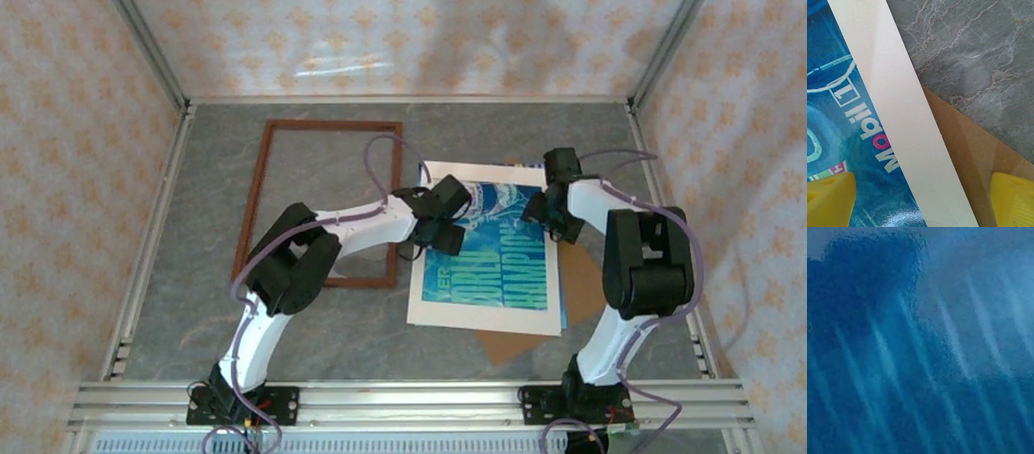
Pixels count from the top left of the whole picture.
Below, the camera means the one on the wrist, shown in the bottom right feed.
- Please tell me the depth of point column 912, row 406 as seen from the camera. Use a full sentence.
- From the viewpoint of this photo, point column 912, row 406 is 0.10 m away.
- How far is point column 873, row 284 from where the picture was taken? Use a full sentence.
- From where the picture was taken, point column 873, row 284 is about 0.09 m away.
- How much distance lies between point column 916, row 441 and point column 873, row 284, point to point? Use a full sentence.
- In the real scene, point column 916, row 441 and point column 873, row 284 are separated by 0.03 m, point to point.
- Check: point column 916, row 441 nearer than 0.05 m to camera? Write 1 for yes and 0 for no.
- 0
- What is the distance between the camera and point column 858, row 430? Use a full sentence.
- The camera sees point column 858, row 430 at a depth of 0.09 m.
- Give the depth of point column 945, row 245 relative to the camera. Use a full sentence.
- Measured from the camera, point column 945, row 245 is 0.09 m away.
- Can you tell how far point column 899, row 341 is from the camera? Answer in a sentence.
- The distance between the camera and point column 899, row 341 comes out to 0.09 m.
